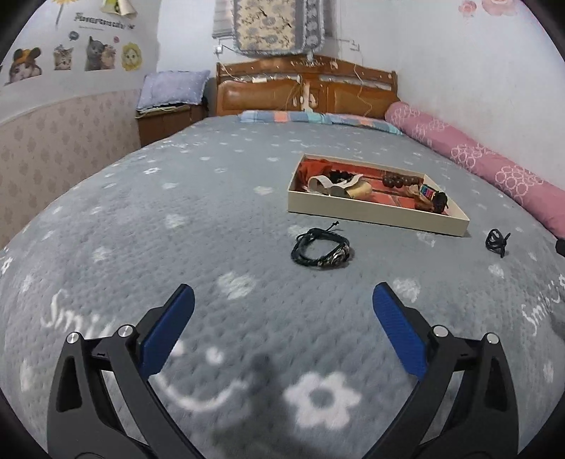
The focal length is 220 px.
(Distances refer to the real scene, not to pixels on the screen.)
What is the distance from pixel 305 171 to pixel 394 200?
18.9cm

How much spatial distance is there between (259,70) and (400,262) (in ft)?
6.901

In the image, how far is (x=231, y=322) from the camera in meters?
0.165

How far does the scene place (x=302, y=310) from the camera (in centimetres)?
18.5

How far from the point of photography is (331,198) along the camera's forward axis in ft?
1.024

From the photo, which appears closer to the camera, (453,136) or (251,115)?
(453,136)

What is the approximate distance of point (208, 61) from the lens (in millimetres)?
1617

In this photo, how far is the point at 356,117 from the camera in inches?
61.05

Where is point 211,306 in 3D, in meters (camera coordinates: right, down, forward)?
(-0.064, 0.073, 0.180)

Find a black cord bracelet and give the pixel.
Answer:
(321,251)

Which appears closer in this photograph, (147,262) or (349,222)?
(147,262)

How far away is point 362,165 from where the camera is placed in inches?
19.72

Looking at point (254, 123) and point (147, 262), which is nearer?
point (147, 262)

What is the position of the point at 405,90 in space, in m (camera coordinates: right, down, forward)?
(1.185, -1.295, 1.556)

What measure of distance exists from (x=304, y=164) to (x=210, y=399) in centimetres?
38.2

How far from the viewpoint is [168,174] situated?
47.4 cm

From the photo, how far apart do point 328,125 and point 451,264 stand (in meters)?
1.389

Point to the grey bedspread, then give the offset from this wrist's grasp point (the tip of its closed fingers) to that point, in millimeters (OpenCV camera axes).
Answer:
(212, 219), offset (-103, -44, 180)

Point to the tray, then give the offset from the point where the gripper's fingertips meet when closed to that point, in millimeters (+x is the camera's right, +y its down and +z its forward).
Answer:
[374, 213], offset (141, -52, 181)

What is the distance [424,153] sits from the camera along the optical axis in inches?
35.68
